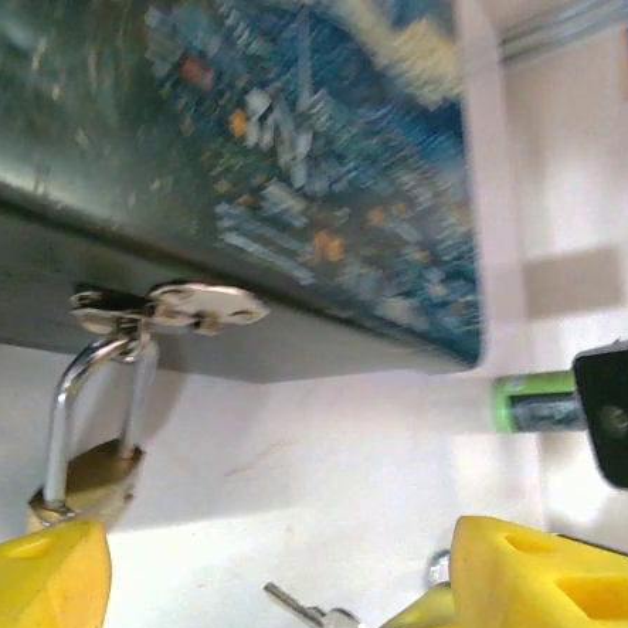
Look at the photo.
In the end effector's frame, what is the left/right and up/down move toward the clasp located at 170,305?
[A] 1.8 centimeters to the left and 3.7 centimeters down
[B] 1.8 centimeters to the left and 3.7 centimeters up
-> B
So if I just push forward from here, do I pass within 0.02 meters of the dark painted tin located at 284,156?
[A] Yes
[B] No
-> B
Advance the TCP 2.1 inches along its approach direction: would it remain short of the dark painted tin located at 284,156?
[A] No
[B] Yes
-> A
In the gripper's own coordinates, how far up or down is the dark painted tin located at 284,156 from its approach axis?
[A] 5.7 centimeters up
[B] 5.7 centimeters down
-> A
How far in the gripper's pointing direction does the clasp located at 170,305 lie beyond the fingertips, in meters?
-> 0.015 meters
